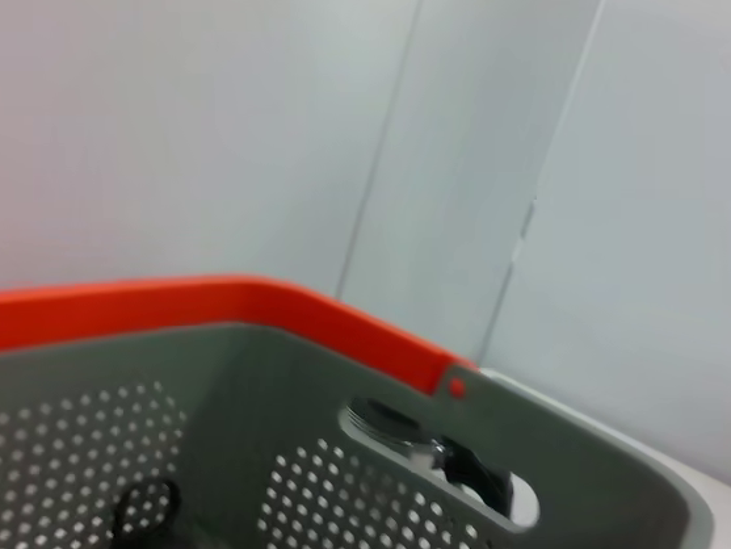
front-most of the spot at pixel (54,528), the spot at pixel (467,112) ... the spot at pixel (54,528)
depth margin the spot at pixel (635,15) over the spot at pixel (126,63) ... 48.0 centimetres
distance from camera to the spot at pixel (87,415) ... 37.1 centimetres
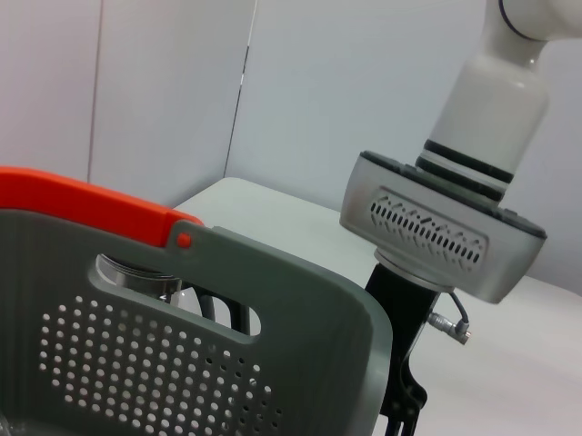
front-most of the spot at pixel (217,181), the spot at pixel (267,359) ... the spot at pixel (267,359)
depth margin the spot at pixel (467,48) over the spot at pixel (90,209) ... 44.3 centimetres
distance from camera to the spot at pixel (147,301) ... 34.9 centimetres
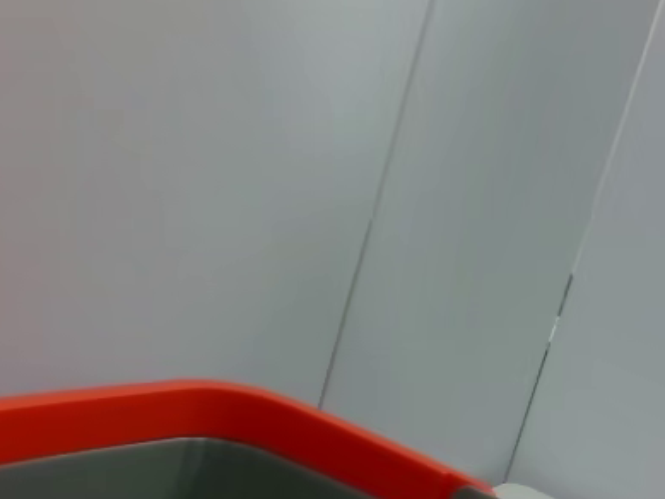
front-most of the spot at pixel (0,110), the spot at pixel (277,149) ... the spot at pixel (0,110)
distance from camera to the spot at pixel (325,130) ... 58.2 centimetres
